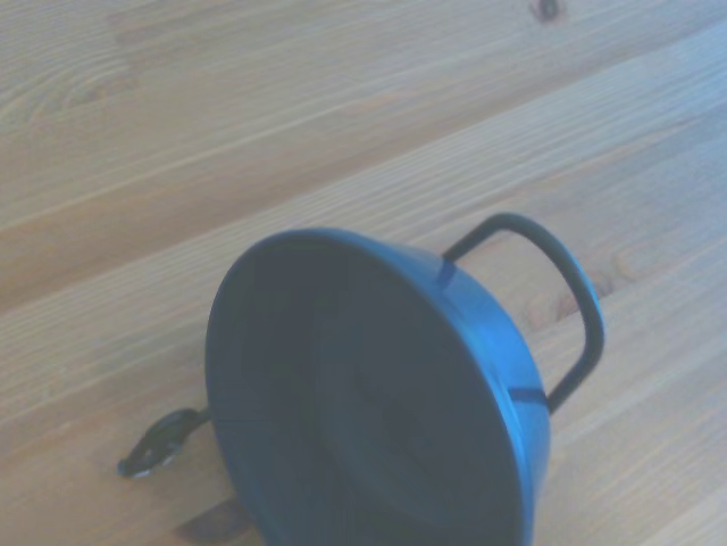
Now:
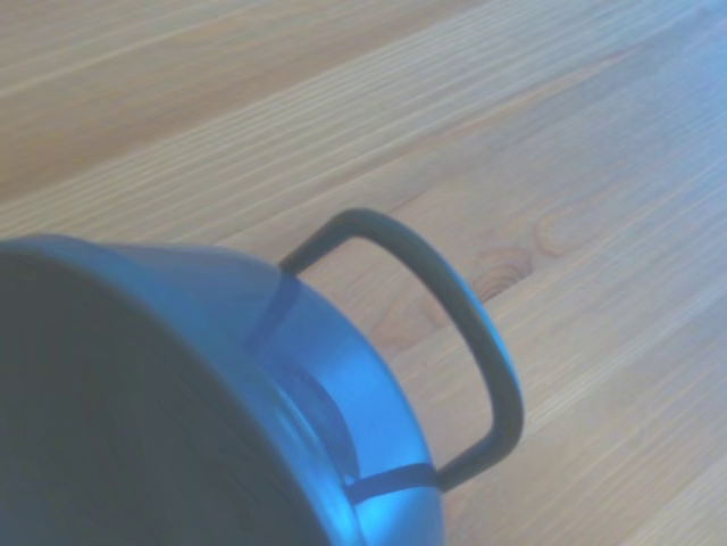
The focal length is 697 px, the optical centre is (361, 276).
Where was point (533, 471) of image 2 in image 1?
[612, 447]
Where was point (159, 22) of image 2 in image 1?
[327, 96]
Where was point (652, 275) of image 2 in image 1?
[713, 300]
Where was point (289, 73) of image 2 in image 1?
[421, 134]
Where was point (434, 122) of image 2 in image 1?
[533, 173]
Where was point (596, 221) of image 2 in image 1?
[666, 254]
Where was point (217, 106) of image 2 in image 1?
[368, 158]
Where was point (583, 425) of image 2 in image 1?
[654, 415]
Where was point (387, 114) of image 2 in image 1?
[496, 166]
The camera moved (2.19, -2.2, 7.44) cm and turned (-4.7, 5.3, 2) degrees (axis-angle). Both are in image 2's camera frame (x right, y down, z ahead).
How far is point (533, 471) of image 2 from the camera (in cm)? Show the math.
Match in image 1: (612, 447)
Lens distortion: small
Without the rotation = (612, 447) rotated by (4.7, -5.3, -2) degrees = (543, 376)
Shift in y = 376 − 471 = -95 px
Pixels from centre = 376 − 276 = 100 px
Depth = (focal length × move down − pixels from centre × move ahead) ÷ shift = (697 × (-2.2) − 100 × 7.44) ÷ (-95) = (-1533.4 − 744) ÷ (-95) = -2277.4 ÷ (-95) = 24.0 cm
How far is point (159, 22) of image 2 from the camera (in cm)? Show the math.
Match in image 1: (327, 96)
Lens distortion: small
Without the rotation = (327, 96) rotated by (4.7, -5.3, -2) degrees = (253, 34)
Shift in x = 253 − 159 = 94 px
Pixels from centre = 253 − 361 = -108 px
Depth = (focal length × move right − pixels from centre × move ahead) ÷ shift = (697 × 2.19 − (-108) × 7.44) ÷ 94 = (1526.43 − (-803.52)) ÷ 94 = 2329.95 ÷ 94 = 24.8 cm
